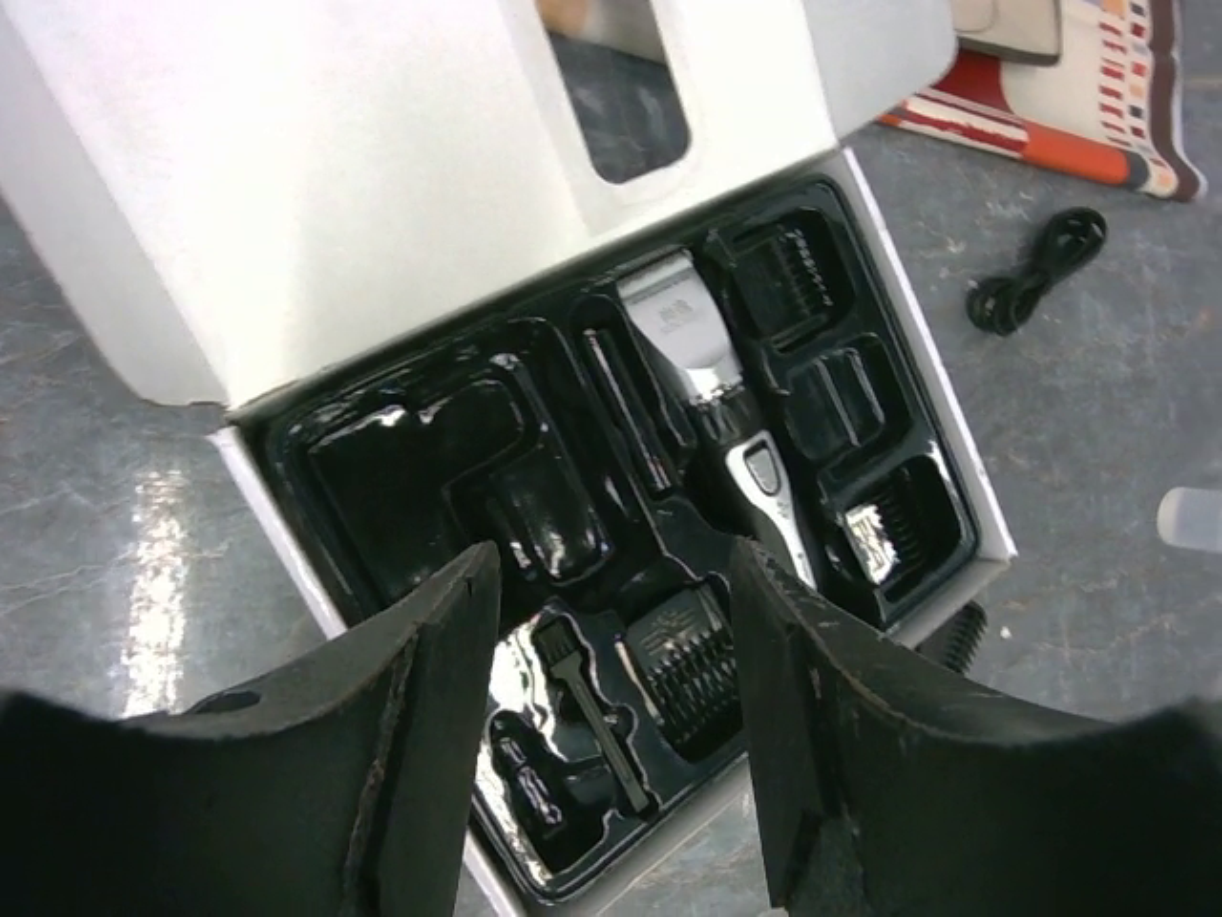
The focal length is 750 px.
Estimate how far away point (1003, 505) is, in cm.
43.7
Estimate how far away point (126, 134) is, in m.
0.198
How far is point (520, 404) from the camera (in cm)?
30.5
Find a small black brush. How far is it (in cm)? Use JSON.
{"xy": [558, 644], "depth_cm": 26.7}
